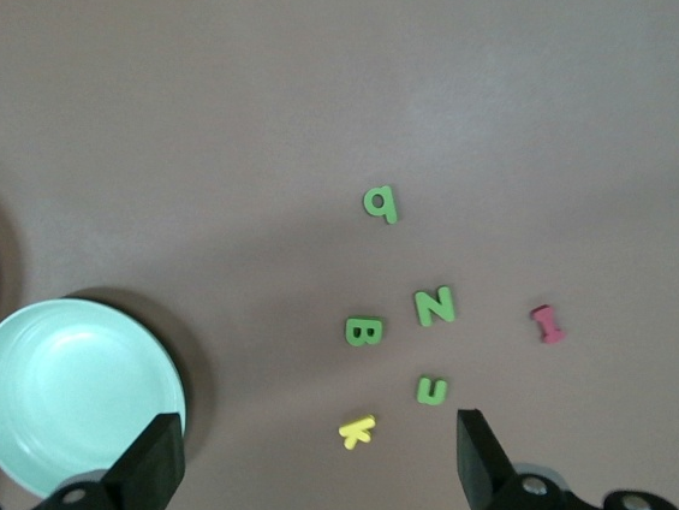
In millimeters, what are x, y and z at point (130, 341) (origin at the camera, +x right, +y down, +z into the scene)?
(-189, 78, 425)

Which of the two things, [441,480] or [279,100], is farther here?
[441,480]

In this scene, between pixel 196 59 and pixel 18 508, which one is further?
pixel 18 508

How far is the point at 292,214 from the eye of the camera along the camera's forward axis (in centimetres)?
40.3

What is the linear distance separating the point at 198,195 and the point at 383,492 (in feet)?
1.061

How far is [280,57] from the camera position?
382mm

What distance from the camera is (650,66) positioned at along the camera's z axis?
0.360 metres

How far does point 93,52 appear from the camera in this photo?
39.3 centimetres

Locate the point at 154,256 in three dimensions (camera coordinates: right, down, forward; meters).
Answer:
(-0.165, 0.001, 0.419)

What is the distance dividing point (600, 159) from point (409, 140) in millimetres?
158

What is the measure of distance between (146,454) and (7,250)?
400 millimetres

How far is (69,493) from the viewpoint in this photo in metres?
0.105

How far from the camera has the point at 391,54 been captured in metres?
0.374

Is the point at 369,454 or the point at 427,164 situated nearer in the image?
the point at 427,164

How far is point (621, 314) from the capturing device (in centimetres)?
39.4

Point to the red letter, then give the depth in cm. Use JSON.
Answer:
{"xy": [549, 324], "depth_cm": 39.3}

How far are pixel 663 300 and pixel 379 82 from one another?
305 millimetres

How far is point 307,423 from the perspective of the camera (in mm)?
434
